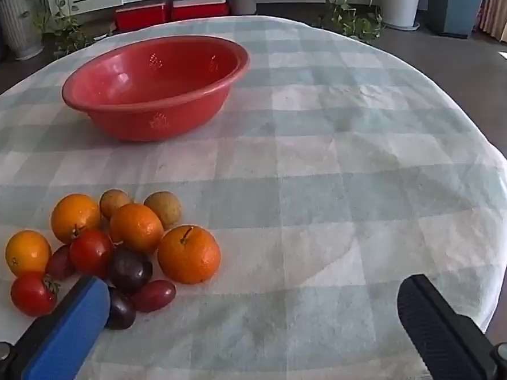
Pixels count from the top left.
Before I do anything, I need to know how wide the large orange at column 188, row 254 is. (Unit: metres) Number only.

0.039

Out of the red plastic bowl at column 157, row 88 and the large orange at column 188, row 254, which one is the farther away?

red plastic bowl

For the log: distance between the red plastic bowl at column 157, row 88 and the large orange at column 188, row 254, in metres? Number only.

0.272

